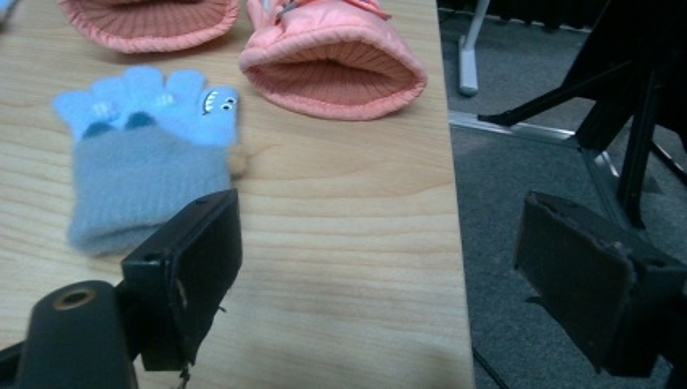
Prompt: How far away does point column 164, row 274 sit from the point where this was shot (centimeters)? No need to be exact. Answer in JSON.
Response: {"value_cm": 6}

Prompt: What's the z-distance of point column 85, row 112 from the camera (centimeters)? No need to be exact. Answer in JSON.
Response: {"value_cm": 18}

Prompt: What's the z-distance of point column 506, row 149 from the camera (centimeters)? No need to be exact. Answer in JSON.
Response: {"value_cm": 118}

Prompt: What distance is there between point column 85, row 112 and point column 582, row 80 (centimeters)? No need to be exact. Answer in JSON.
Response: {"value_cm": 130}

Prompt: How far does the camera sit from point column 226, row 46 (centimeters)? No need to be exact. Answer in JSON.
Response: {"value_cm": 25}

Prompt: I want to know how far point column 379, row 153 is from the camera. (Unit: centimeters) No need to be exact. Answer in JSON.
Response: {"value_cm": 18}

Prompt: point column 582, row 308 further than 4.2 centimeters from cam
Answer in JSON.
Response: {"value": true}

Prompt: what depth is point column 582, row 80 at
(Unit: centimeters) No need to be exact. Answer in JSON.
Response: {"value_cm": 109}

